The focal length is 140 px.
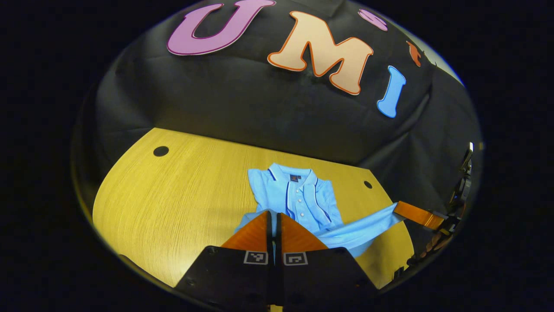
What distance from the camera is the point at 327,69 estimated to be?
30.0 centimetres

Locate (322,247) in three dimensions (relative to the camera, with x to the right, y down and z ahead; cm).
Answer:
(3.2, 7.1, 7.5)

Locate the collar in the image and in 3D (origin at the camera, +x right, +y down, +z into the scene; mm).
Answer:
[286,171], at (27, 46, 409)

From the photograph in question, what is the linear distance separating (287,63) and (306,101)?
142 mm

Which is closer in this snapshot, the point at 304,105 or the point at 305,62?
the point at 305,62

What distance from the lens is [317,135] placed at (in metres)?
0.46

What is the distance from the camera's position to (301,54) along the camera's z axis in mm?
265

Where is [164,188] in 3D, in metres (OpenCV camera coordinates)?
(-0.253, 0.078, 0.227)

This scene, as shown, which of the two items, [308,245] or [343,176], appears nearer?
[308,245]

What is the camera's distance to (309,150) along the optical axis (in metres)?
0.51

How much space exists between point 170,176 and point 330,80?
520 millimetres

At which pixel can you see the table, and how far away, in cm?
(173, 199), 21.8 cm

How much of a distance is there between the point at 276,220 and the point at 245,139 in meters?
0.38

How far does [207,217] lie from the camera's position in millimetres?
222

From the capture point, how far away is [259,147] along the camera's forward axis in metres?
0.48

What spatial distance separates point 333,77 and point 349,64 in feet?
0.29

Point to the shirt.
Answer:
(299,201)

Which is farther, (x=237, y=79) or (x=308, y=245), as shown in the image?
(x=237, y=79)

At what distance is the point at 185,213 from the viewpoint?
0.21 metres

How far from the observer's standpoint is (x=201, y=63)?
0.803 feet
